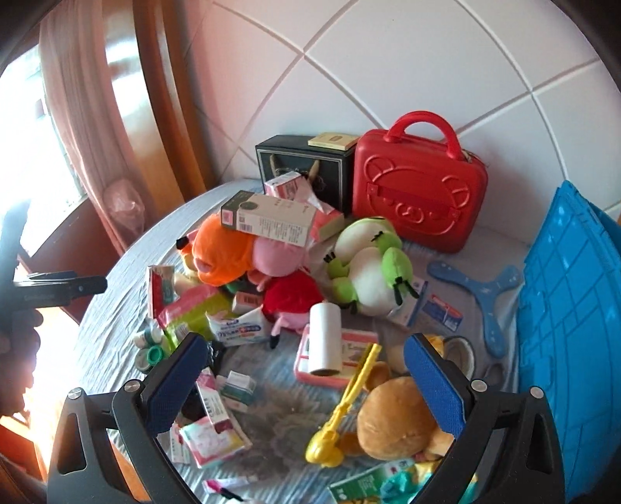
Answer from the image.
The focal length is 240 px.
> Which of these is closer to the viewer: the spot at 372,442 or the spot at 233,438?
The spot at 372,442
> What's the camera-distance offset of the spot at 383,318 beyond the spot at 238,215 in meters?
~0.066 m
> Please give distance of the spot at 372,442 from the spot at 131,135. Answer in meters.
~1.281 m
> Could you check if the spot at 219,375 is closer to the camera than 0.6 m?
Yes
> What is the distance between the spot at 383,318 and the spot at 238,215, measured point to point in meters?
~0.302 m
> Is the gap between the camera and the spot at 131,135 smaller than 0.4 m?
No
